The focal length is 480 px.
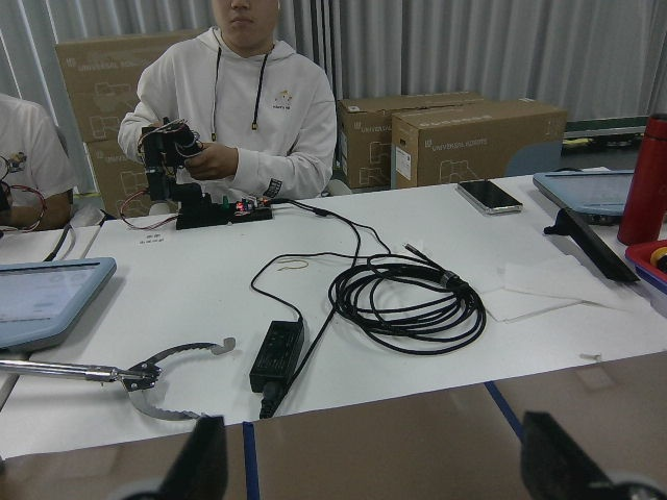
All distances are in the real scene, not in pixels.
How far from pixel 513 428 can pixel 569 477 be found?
0.352 m

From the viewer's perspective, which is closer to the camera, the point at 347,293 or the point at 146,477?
the point at 146,477

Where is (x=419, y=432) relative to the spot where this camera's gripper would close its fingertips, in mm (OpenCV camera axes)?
(63, 106, 274)

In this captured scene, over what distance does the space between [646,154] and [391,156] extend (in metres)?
2.168

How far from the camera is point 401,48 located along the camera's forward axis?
311.7cm

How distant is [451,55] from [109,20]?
2.101 m

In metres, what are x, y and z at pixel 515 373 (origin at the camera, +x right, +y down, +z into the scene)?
(0.223, 0.153, 0.602)

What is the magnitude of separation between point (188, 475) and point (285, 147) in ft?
4.269

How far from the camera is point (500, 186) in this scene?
1.107m

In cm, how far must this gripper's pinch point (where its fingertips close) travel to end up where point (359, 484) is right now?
26.8

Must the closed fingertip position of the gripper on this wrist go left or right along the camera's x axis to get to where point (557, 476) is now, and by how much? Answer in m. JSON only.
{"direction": "right", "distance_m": 0.044}

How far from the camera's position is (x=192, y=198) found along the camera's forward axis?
39.22 inches

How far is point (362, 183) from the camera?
308.5 cm

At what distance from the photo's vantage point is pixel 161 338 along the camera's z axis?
684 millimetres

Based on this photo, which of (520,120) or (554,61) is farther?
(554,61)

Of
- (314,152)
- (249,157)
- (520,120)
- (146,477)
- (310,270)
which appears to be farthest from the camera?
(520,120)

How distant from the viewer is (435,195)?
108.5 cm

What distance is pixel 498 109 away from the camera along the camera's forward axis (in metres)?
2.770

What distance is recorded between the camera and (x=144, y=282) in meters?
0.815

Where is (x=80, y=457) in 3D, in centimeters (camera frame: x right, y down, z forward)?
(-22.4, 18.2, 42.3)

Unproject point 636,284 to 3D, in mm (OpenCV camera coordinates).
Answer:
(461, 53, 742)

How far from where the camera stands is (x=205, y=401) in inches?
22.70

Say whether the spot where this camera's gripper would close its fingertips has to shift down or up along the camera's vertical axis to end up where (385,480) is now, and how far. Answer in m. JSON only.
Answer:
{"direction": "down", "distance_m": 0.130}

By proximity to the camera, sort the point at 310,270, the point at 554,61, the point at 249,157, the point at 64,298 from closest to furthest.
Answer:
the point at 64,298 → the point at 310,270 → the point at 249,157 → the point at 554,61

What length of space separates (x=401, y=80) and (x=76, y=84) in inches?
76.16

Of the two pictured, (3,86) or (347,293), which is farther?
(3,86)
